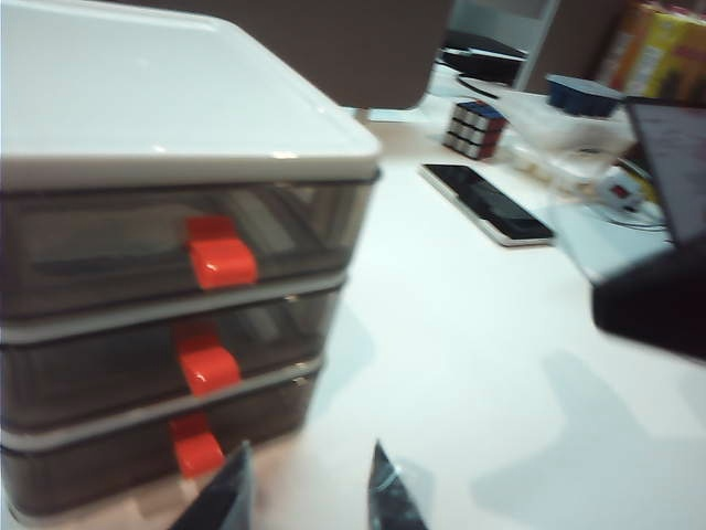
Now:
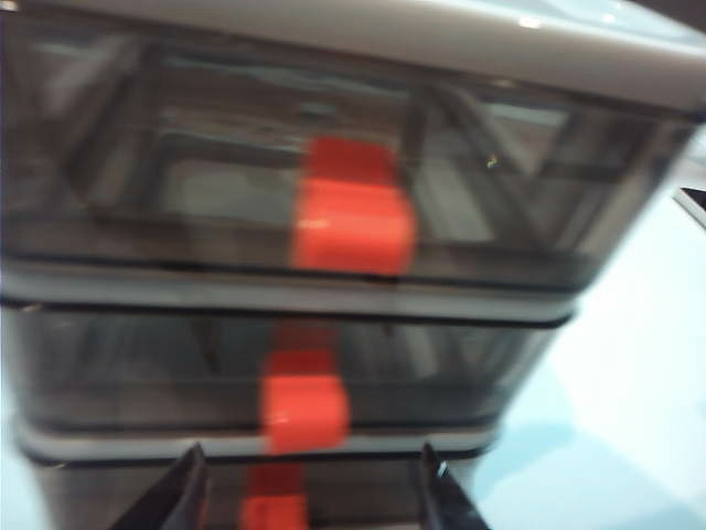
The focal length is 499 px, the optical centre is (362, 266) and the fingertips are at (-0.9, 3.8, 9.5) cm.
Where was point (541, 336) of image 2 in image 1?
[333, 296]
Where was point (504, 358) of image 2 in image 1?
[317, 313]
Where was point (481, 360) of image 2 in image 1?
[305, 318]
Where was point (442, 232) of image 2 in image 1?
[267, 248]
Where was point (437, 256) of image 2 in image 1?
[268, 264]
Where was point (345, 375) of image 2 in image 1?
[226, 345]
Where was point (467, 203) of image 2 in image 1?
[277, 226]
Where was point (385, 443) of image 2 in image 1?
[260, 381]
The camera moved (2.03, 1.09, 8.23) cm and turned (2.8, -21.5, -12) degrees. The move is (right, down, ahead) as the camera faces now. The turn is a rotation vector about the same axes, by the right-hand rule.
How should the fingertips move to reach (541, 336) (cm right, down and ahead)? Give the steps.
In image 1: (333, 296)
Lens distortion: small, but there's too little parallax to triangulate reliably
Depth ≈ 12.3 cm
Right of the camera = (x − centre x) × depth ÷ focal length = (541 − 362) × 12.3 ÷ 499 = 4.4 cm
Down from the camera = (y − centre y) × depth ÷ focal length = (336 − 266) × 12.3 ÷ 499 = 1.7 cm
From the fingertips = (right, down, depth) − fingertips = (4.4, 1.7, 12.3) − (-0.9, 3.8, 9.5) = (5.3, -2.1, 2.8) cm
Would the fingertips close on that exact spot? no
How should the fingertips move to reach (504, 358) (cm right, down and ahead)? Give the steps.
In image 1: (317, 313)
Lens distortion: small
Without the rotation = (317, 313) rotated by (-2.8, 21.5, 12) degrees = (495, 349)
Disparity in x = 495 − 504 = -9 px, too small to triangulate
Depth ≈ 12.7 cm
Right of the camera = (x − centre x) × depth ÷ focal length = (504 − 362) × 12.7 ÷ 499 = 3.6 cm
Down from the camera = (y − centre y) × depth ÷ focal length = (358 − 266) × 12.7 ÷ 499 = 2.3 cm
From the fingertips = (right, down, depth) − fingertips = (3.6, 2.3, 12.7) − (-0.9, 3.8, 9.5) = (4.5, -1.5, 3.2) cm
Would the fingertips close on that exact spot? no
